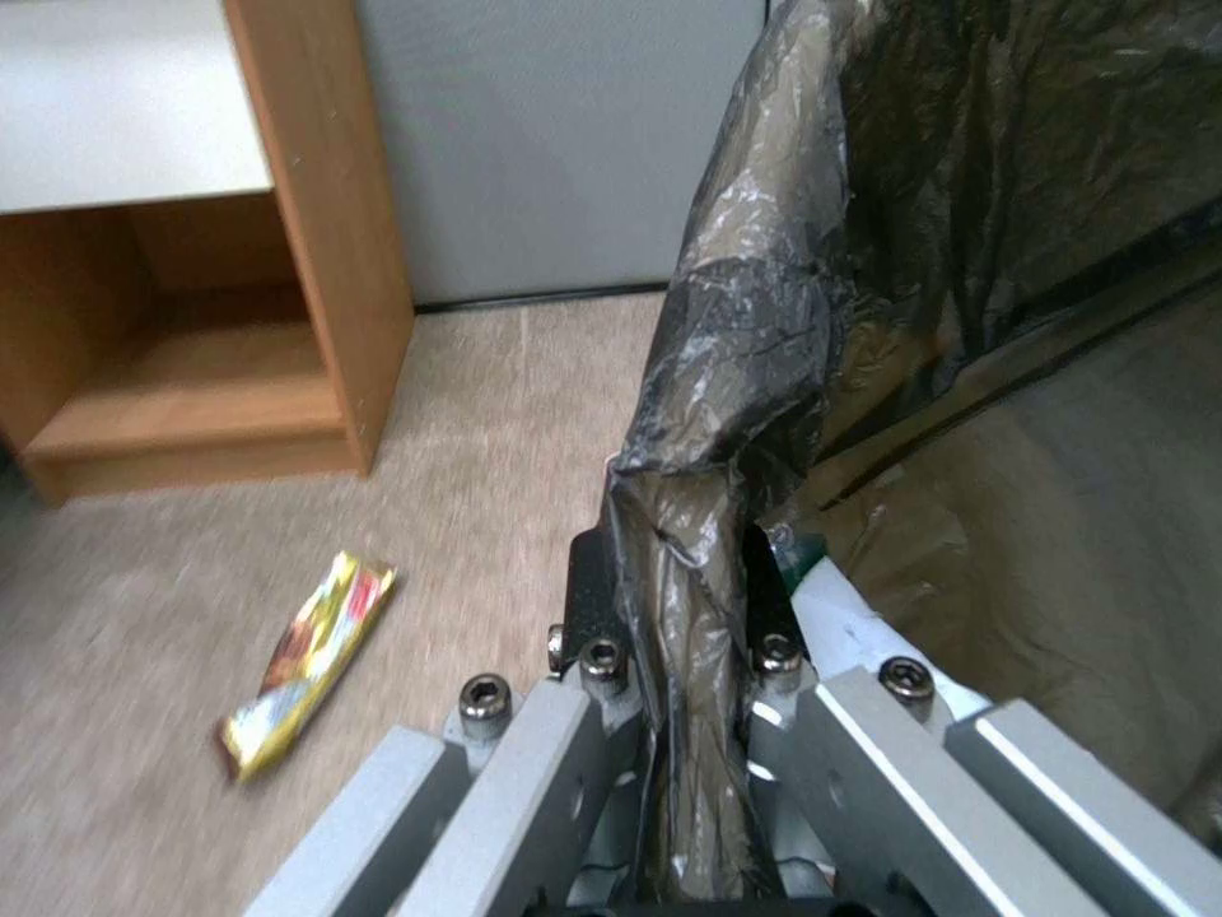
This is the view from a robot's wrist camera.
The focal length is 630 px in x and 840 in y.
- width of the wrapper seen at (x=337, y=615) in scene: 2.1 inches
